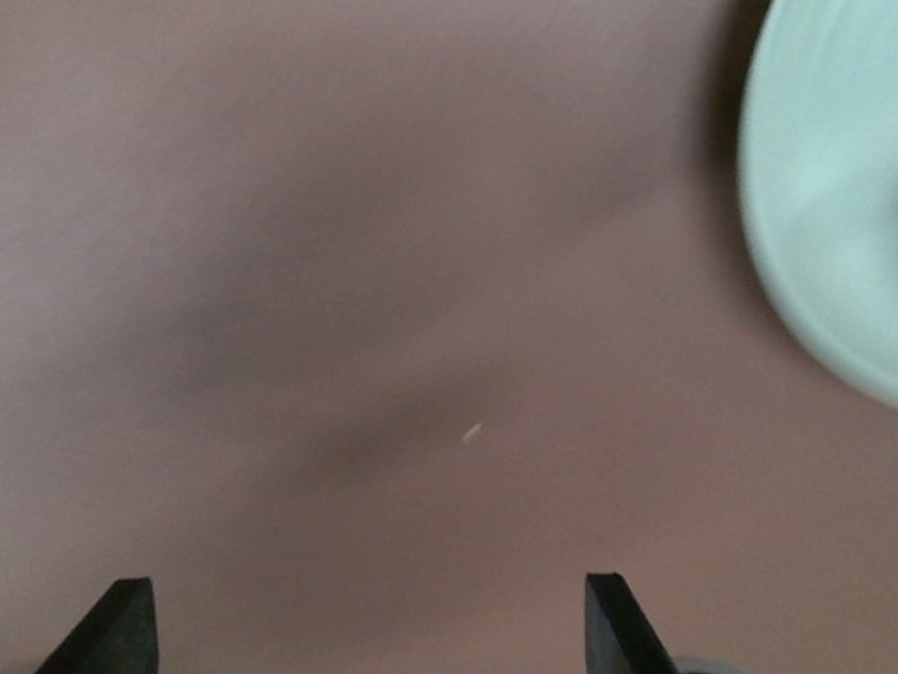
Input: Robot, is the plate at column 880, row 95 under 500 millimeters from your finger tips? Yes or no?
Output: Yes.
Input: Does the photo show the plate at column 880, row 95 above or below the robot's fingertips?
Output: Above.
